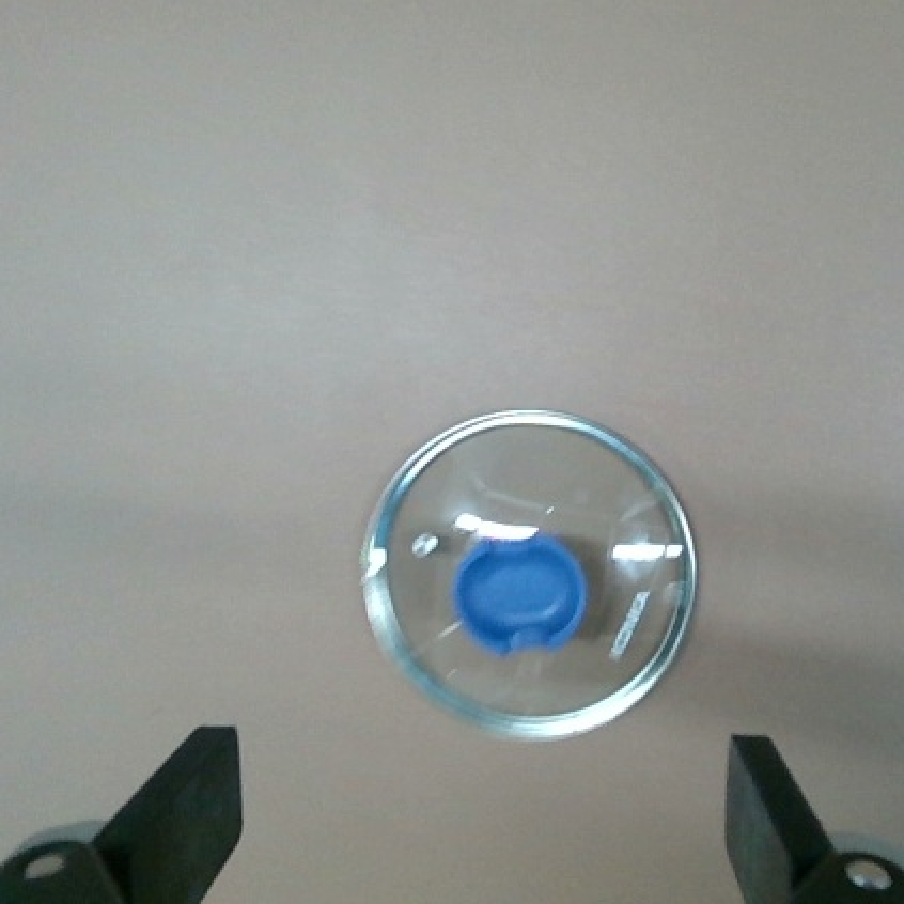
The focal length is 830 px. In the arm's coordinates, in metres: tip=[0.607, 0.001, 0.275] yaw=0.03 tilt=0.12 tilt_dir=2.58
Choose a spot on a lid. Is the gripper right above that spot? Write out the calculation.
Lid: pixel (531, 573)
Spot straight below the gripper: (563, 591)
Gap right in the picture: about -0.015 m
Gap up in the picture: about 0.008 m
Picture right, in the arm's axes = (cos(yaw), sin(yaw)) = (cos(0.03), sin(0.03)) = (1.000, 0.030)
Picture up, in the arm's axes = (-sin(yaw), cos(yaw)) = (-0.030, 1.000)
Move = gap right * picture right + gap up * picture up = -0.015 * (1.000, 0.030) + 0.008 * (-0.030, 1.000) = (-0.015, 0.008) m
Target = tip + move = (0.607, 0.001) + (-0.015, 0.008) = (0.592, 0.009) m
Length of the move = sqrt((-0.015)^2 + 0.008^2) = 0.017 m
Lined up (within 0.02 m)? 0.017 < 0.02, so yes
